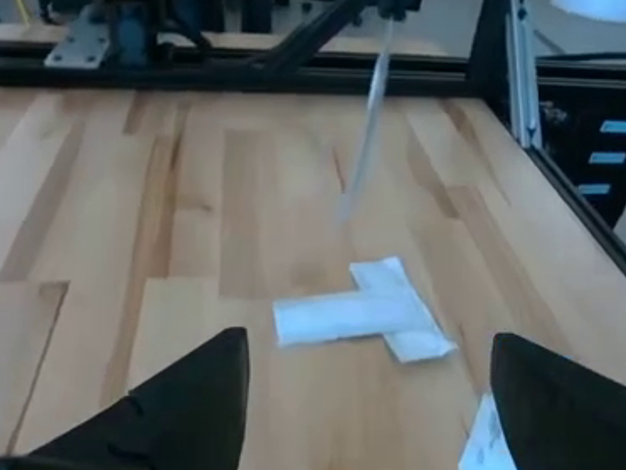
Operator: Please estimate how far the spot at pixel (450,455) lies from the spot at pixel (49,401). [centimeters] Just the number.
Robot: 19.2
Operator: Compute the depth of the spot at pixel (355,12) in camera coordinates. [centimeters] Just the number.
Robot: 53.1
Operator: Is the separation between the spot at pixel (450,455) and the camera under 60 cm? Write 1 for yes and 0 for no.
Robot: 1
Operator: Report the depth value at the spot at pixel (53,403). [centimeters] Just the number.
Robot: 25.9
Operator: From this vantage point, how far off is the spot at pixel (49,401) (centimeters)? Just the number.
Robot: 26.0
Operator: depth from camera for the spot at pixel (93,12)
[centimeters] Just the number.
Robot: 53.2
